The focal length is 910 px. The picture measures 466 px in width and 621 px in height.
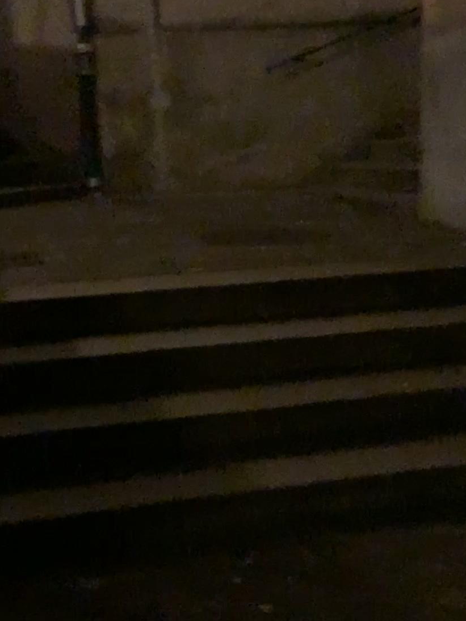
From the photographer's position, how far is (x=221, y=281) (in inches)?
145

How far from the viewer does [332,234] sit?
459 cm

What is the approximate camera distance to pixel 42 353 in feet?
10.8

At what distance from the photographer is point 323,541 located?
8.77 ft

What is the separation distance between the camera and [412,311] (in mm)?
3552

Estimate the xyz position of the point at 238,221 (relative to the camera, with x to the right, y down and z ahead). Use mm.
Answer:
(31, -481, 4933)

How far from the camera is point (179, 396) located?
3.15 metres

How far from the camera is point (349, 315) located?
354 centimetres

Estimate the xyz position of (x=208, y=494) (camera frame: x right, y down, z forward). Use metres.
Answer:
(-0.07, 0.56, 2.80)

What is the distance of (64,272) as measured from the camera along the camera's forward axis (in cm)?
399

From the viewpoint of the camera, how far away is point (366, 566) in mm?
2524
